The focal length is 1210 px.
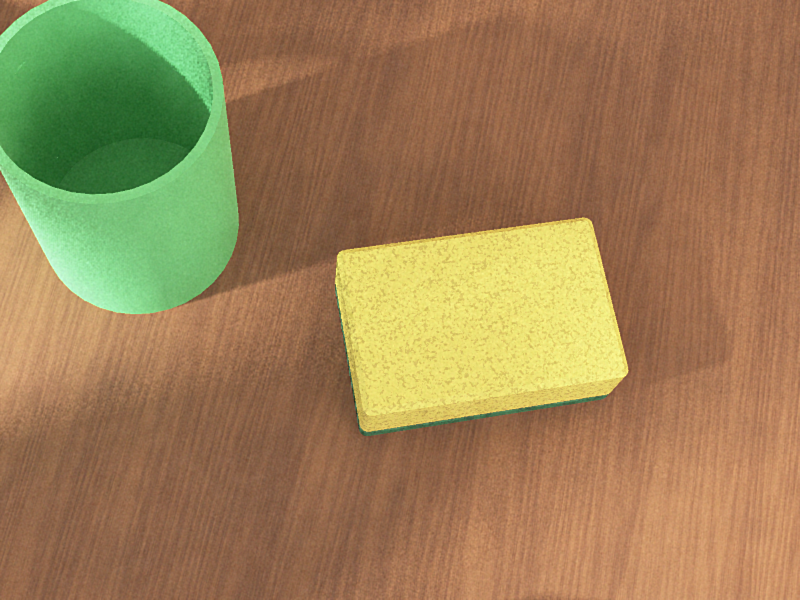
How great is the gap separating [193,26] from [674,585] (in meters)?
0.246

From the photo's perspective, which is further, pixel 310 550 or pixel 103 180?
pixel 103 180

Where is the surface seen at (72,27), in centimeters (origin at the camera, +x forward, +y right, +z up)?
(37.8, -10.3, 8.6)

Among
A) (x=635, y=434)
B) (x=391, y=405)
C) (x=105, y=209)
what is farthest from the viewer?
(x=635, y=434)

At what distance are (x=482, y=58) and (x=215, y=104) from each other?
157 millimetres

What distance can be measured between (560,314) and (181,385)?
136 mm

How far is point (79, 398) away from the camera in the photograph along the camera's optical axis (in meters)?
0.424

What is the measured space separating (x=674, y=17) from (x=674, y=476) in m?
0.192

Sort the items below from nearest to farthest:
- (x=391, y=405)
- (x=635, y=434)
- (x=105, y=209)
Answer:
1. (x=105, y=209)
2. (x=391, y=405)
3. (x=635, y=434)

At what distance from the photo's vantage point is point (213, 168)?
1.217 feet

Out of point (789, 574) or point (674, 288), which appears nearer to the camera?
point (789, 574)

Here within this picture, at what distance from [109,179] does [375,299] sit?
11.6cm

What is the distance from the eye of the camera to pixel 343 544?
41.4cm

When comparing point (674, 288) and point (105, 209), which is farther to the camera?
point (674, 288)

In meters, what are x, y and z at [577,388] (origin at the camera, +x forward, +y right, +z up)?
(0.414, 0.061, -0.030)

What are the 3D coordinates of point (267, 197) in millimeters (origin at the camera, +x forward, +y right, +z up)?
(455, -50, 39)

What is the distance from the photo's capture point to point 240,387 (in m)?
0.429

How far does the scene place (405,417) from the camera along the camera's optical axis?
409mm

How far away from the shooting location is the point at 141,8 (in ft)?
1.217

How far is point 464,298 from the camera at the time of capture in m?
0.413

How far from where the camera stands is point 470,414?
0.422 metres

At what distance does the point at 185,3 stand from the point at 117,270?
0.139m

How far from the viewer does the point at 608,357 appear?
0.410 metres
